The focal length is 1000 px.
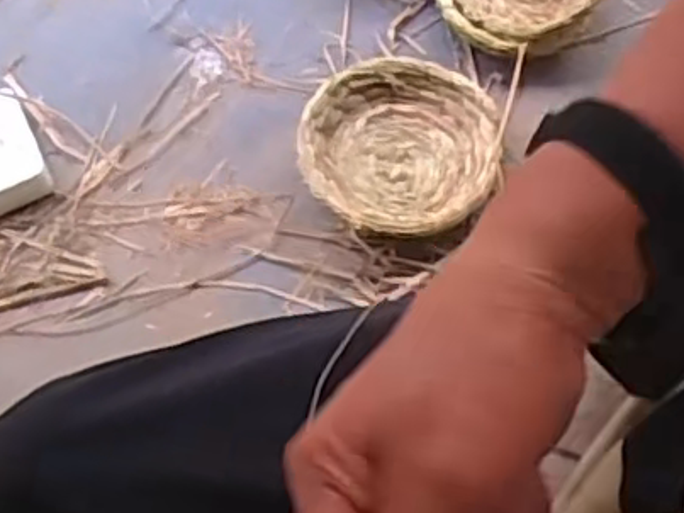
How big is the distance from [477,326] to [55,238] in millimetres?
761

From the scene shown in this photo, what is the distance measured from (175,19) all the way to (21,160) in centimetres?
23.7

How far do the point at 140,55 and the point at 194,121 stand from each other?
12.6cm

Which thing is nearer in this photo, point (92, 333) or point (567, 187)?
point (567, 187)

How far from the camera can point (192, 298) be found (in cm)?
95.1

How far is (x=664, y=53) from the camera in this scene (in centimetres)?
34.5

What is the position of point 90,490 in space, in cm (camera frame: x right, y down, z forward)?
(-10.5, 9.7, 44.2)

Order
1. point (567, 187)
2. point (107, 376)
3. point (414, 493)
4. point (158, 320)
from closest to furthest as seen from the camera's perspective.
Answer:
point (414, 493)
point (567, 187)
point (107, 376)
point (158, 320)

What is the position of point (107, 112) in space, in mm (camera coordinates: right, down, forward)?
(-254, -157, 1089)

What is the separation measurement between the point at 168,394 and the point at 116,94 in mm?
695

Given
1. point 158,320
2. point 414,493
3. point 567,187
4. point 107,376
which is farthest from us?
point 158,320

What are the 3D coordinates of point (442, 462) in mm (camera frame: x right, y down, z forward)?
(28, 57, 285)

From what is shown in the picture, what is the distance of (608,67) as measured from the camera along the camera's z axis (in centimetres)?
103.0

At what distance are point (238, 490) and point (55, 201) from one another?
2.084 ft

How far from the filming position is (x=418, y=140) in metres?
0.995

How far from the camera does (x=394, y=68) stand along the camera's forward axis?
992 millimetres

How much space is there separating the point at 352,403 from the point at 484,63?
2.616 feet

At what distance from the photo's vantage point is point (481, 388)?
295 millimetres

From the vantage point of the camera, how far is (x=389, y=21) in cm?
107.7

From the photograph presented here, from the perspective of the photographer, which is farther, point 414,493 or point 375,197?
point 375,197

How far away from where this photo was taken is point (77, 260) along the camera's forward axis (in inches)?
38.71

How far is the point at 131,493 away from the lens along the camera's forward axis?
0.444m
